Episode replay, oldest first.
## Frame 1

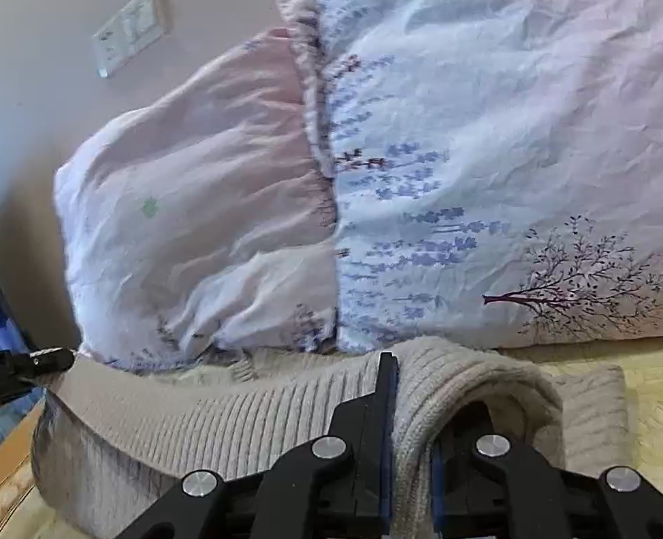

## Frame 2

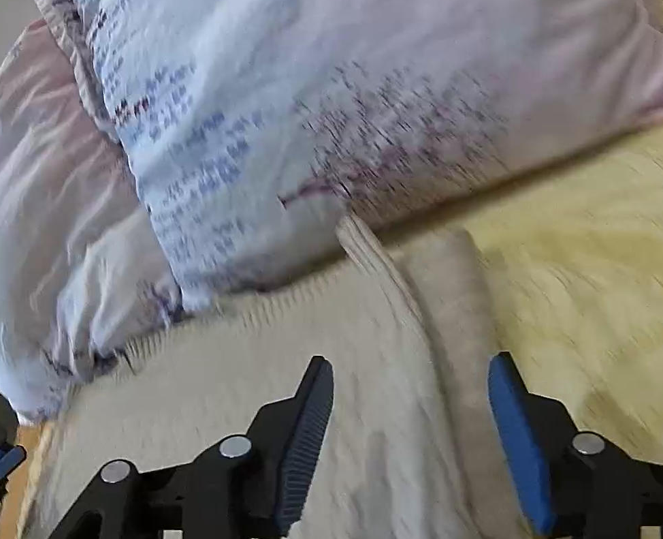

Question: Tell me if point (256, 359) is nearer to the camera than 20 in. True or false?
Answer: True.

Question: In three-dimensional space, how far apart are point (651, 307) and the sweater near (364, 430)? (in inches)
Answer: Approx. 5.5 in.

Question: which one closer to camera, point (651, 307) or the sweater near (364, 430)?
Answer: Point (651, 307).

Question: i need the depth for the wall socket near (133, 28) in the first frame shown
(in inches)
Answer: Approx. 20.2 in.

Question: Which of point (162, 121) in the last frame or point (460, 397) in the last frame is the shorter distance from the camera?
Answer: Point (460, 397) in the last frame.

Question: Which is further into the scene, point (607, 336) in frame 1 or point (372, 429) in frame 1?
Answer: Point (607, 336) in frame 1.

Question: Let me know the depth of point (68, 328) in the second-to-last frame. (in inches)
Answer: Approx. 37.2 in.

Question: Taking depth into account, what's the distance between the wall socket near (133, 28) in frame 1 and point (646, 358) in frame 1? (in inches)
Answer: Approx. 29.3 in.

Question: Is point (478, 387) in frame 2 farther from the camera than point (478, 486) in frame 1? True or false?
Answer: True.

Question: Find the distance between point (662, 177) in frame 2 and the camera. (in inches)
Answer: Approx. 6.6 in.

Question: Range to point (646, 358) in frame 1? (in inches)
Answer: Approx. 9.3 in.

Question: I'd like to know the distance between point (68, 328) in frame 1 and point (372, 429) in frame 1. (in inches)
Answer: Approx. 44.1 in.

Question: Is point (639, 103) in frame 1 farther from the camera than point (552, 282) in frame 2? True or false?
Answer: True.

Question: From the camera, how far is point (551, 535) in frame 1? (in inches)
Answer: Approx. 1.9 in.

